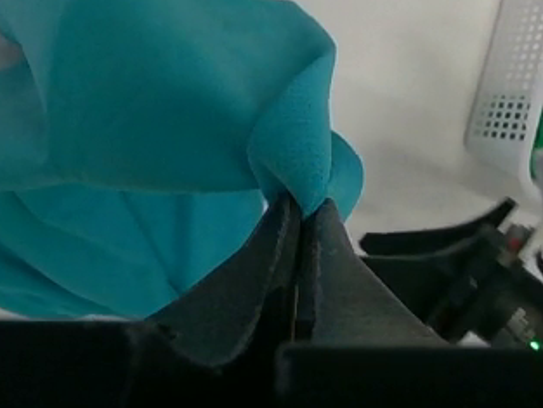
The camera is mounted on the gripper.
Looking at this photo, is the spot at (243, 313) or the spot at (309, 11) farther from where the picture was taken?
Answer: the spot at (309, 11)
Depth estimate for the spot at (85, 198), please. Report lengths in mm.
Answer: around 457 millimeters
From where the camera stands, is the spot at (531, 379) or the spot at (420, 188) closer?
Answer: the spot at (531, 379)
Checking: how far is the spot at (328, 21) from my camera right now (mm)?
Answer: around 581 millimeters
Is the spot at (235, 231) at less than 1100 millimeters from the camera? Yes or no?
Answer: yes
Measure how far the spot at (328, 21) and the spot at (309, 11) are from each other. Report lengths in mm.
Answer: around 23 millimeters
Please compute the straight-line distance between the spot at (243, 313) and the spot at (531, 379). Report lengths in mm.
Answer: around 56 millimeters
